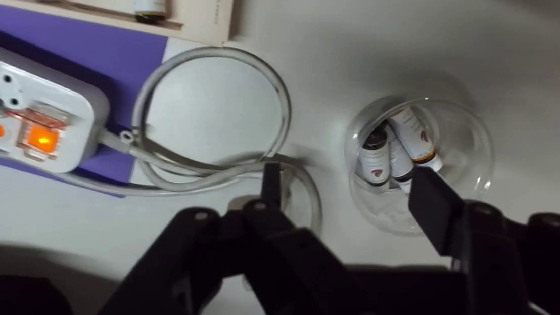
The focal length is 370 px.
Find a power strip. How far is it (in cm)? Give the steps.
Location: (33, 112)
Opposite edges: (0, 149), (36, 62)
Apparent size = sqrt((36 - 0)^2 + (149 - 62)^2) = 94 px
Real size: about 7.8 cm
Distance = focal length * real size / apparent size = 370 * 7.8 / 94 = 30.7 cm
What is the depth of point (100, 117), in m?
0.316
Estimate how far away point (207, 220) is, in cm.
11.2
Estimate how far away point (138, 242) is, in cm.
38.3
